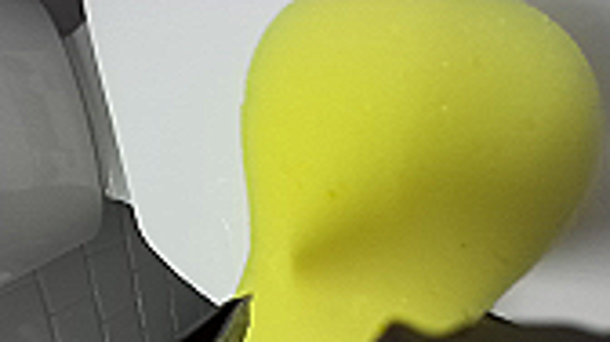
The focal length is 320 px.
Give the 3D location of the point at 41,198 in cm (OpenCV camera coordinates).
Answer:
(-29.3, 2.8, 36.2)

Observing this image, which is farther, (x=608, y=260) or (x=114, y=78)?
(x=114, y=78)

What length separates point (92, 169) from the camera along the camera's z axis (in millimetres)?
400

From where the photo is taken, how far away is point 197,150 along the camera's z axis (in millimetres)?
295

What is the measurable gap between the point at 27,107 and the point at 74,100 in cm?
5.1

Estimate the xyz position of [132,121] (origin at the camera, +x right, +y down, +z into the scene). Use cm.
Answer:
(-16.6, -5.3, 32.1)

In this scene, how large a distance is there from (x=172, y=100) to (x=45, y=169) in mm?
189

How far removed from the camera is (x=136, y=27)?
0.286 m

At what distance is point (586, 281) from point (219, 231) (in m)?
0.257

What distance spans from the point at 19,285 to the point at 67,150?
324mm

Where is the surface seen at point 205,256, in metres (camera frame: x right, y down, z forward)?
(-0.090, 0.081, 0.312)

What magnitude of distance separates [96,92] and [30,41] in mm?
77

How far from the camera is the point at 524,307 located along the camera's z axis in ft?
0.483

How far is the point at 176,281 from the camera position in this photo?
802 mm

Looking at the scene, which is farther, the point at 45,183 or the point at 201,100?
the point at 45,183

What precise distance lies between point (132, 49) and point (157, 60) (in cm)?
3.3

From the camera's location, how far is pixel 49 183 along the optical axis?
362mm

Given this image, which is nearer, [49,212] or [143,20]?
[143,20]

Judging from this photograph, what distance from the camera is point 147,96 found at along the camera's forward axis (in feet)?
1.009

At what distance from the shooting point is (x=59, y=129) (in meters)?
0.359

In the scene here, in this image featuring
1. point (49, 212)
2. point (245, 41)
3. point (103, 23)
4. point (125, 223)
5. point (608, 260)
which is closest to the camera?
point (608, 260)

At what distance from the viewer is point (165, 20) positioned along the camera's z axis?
0.877 ft

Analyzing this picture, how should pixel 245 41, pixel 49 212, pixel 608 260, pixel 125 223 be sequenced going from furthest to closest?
pixel 125 223 → pixel 49 212 → pixel 245 41 → pixel 608 260
